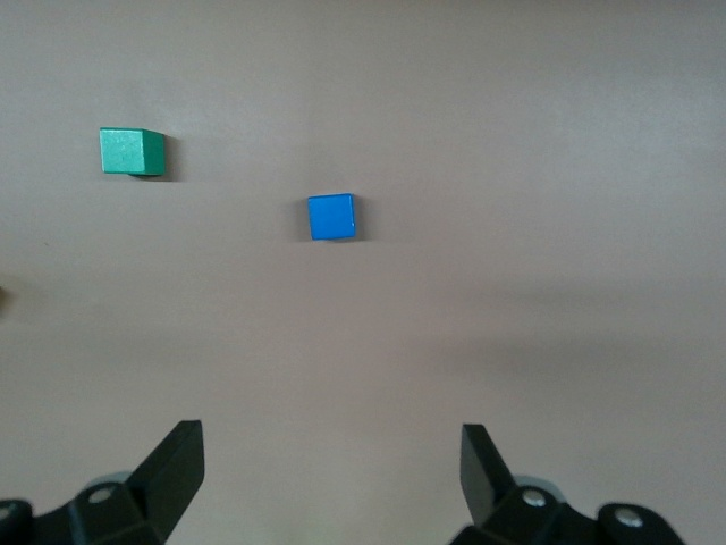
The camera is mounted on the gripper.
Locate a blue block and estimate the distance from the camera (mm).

(332, 217), 504mm

